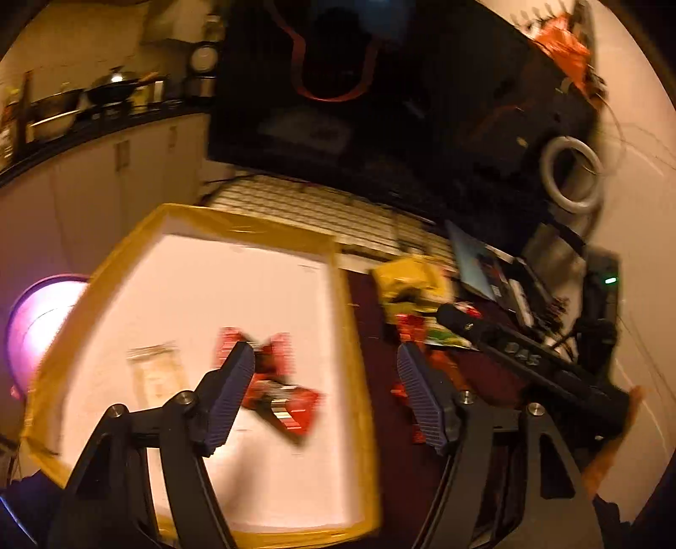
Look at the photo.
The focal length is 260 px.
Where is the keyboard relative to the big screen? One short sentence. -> The keyboard is in front of the screen, just below it.
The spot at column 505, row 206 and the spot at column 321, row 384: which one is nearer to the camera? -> The spot at column 321, row 384 is in front.
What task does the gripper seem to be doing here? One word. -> Sorting
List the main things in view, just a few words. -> Monitor, keyboard, shallow box, wrapped packets, gripper jaws, kitchen counter
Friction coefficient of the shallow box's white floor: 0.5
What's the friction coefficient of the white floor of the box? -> 0.5
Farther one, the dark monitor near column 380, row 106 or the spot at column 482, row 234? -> The spot at column 482, row 234, by depth.
